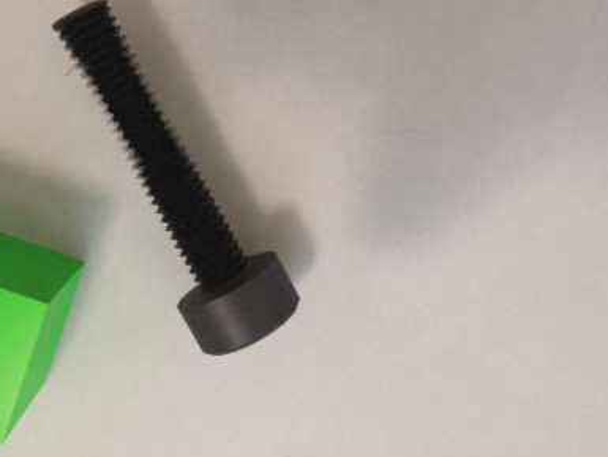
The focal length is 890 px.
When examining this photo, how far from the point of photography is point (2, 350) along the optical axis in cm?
16.5

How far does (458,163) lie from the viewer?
188 millimetres

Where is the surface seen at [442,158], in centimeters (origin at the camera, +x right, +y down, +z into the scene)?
(2.9, -1.5, 18.7)

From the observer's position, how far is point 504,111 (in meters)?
0.18

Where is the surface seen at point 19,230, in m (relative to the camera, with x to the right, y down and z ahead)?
(-0.060, 0.000, 0.190)

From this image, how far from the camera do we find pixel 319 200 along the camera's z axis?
18.9cm

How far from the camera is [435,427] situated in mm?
201

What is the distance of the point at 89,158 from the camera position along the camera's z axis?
18.7 cm

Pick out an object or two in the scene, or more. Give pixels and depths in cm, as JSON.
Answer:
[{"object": "bolt", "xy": [225, 275], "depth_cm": 17.7}]

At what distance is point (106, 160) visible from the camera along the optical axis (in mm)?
187

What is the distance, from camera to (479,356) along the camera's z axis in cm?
19.7
